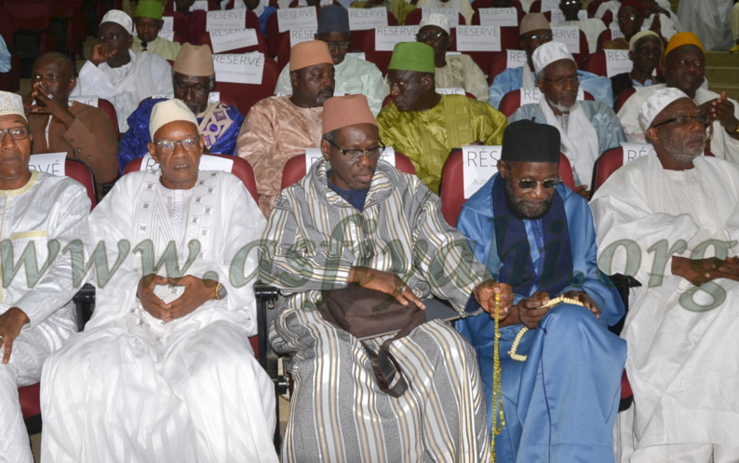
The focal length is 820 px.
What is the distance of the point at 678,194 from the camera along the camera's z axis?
3339mm

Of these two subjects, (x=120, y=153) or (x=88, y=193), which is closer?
(x=88, y=193)

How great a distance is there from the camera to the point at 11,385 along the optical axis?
8.30 feet

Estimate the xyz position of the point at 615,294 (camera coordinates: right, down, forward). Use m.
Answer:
(0.85, 0.22, 2.88)

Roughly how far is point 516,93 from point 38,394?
10.1ft

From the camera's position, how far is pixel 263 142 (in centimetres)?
406

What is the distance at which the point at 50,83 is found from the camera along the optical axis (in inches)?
150

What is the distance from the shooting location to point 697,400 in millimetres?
2795

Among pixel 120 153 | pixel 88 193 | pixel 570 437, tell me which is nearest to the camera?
pixel 570 437

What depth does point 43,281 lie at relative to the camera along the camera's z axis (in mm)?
2801

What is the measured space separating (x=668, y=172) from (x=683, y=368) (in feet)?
2.99

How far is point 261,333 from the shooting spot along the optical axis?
2.69 metres

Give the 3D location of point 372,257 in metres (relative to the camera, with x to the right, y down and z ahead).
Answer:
(0.01, 0.09, 2.93)

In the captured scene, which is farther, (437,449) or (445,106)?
(445,106)

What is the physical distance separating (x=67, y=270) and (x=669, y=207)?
91.4 inches

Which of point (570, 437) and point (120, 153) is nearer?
point (570, 437)

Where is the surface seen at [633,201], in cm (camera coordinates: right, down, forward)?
(103, -12, 325)

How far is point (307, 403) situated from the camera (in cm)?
264

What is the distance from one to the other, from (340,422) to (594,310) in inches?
36.1

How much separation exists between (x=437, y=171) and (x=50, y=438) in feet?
7.50

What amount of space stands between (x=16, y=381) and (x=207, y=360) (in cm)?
61

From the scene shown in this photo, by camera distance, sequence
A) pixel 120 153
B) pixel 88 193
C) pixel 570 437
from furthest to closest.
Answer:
1. pixel 120 153
2. pixel 88 193
3. pixel 570 437

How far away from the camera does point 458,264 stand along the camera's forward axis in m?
2.89
